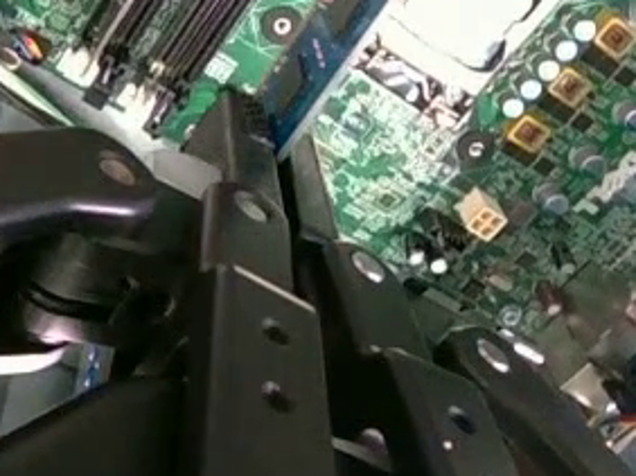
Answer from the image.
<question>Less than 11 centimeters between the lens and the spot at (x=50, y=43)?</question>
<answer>no</answer>
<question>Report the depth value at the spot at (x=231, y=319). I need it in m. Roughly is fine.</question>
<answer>It's roughly 0.09 meters from the lens.</answer>
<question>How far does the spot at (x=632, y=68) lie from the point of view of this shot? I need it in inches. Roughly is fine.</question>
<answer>The depth is 11 inches.</answer>
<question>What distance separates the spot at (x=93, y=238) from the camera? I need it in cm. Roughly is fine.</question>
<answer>Around 11 centimeters.</answer>
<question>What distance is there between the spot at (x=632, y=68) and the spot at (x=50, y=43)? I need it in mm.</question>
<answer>Close to 174 millimeters.</answer>
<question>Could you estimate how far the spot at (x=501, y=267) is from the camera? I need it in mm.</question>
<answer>Roughly 318 millimeters from the viewpoint.</answer>
